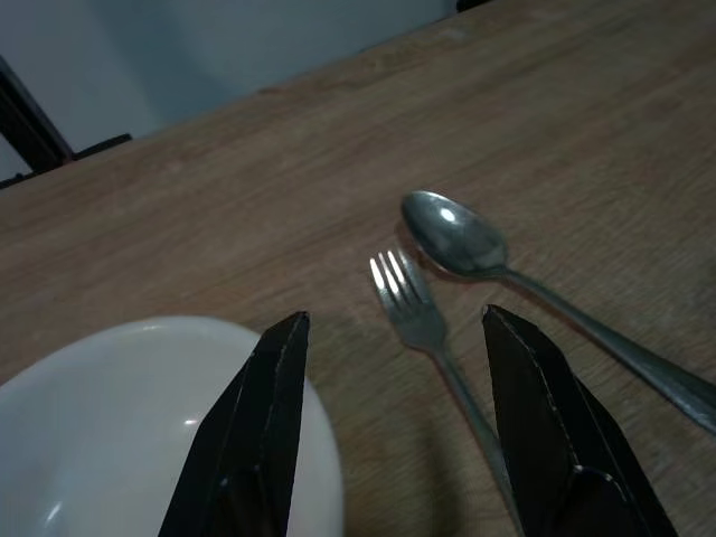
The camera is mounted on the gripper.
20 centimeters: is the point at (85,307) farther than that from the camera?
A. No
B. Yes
B. Yes
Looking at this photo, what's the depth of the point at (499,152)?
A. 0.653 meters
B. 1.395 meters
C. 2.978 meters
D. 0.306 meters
D. 0.306 meters
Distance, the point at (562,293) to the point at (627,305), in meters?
0.028 meters
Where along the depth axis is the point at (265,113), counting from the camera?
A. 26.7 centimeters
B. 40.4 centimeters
B. 40.4 centimeters
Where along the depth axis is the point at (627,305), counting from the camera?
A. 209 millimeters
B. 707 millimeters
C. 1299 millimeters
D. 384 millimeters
A. 209 millimeters
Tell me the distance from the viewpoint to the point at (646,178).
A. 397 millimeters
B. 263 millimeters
B. 263 millimeters
